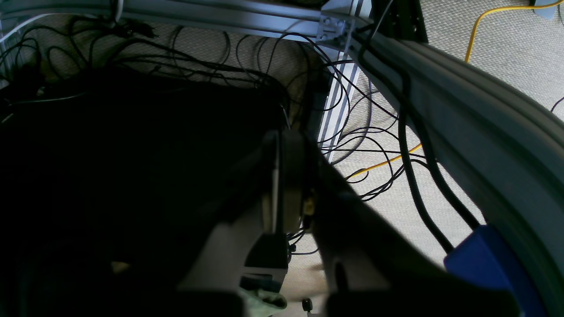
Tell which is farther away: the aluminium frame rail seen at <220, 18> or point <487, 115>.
the aluminium frame rail seen at <220, 18>
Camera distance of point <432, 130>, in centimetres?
22.3 centimetres
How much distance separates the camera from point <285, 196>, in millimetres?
96 millimetres
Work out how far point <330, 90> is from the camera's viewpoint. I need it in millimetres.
589 millimetres
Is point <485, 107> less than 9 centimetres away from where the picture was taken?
no
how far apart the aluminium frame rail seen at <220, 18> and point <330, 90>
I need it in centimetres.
28.9 centimetres
